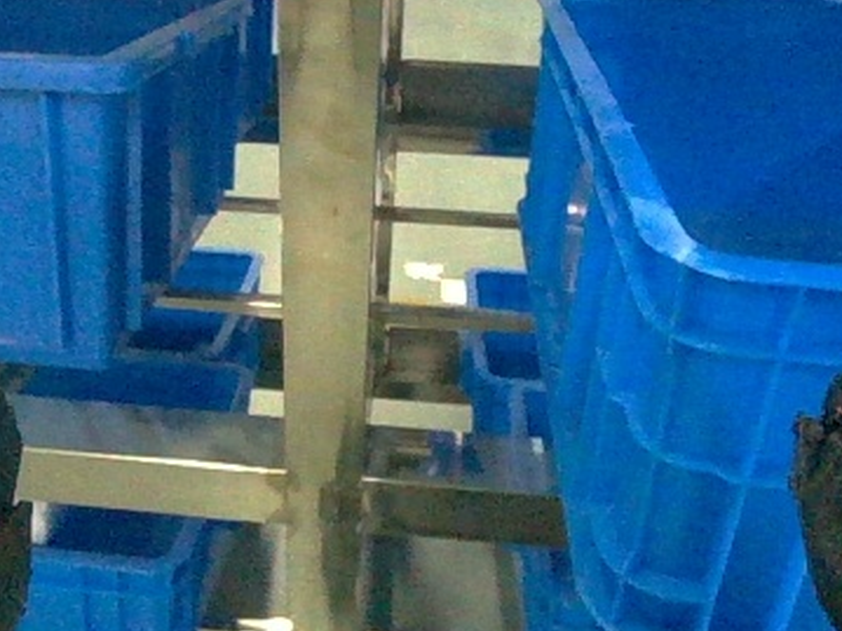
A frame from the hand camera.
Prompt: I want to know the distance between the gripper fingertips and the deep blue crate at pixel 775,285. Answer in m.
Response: 0.218

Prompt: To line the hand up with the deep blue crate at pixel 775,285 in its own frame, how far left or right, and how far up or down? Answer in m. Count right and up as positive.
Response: (0.121, -0.092)

